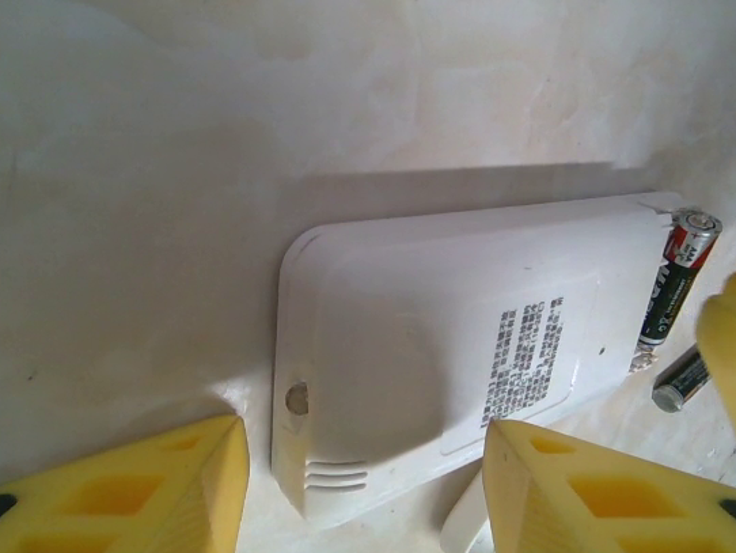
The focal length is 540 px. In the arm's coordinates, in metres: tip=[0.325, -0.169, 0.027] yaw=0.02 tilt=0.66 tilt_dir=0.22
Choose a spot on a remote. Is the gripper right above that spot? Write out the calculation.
Remote: at (440, 352)
Where the gripper would land: (366, 444)
Offset right in the image: about 0.010 m
Offset up in the image: about 0.018 m
Image right, in the arm's axes = (cos(yaw), sin(yaw)) = (cos(0.02), sin(0.02)) = (1.000, 0.020)
Image up, in the arm's axes = (-sin(yaw), cos(yaw)) = (-0.020, 1.000)
Move = offset right * image right + offset up * image up = 0.010 * (1.000, 0.020) + 0.018 * (-0.020, 1.000) = (0.010, 0.018) m
Target = tip + move = (0.325, -0.169) + (0.010, 0.018) = (0.335, -0.151) m
Length of the move = sqrt(0.010^2 + 0.018^2) = 0.021 m
Lined up (within 0.02 m)? 0.021 >= 0.02, so no
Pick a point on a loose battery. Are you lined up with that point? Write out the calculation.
Loose battery: at (682, 379)
Where the gripper would land: (366, 444)
Offset right in the image: about 0.154 m
Offset up in the image: about -0.048 m, ignoring height (the point only appears above the landing spot because of the viewpoint)
Image right, in the arm's axes = (cos(yaw), sin(yaw)) = (cos(0.02), sin(0.02)) = (1.000, 0.020)
Image up, in the arm's axes = (-sin(yaw), cos(yaw)) = (-0.020, 1.000)
Move = offset right * image right + offset up * image up = 0.154 * (1.000, 0.020) + (-0.048) * (-0.020, 1.000) = (0.155, -0.045) m
Target = tip + move = (0.325, -0.169) + (0.155, -0.045) = (0.480, -0.214) m
Length of the move = sqrt(0.155^2 + (-0.045)^2) = 0.161 m
Lined up (within 0.02 m)? 0.161 >= 0.02, so no
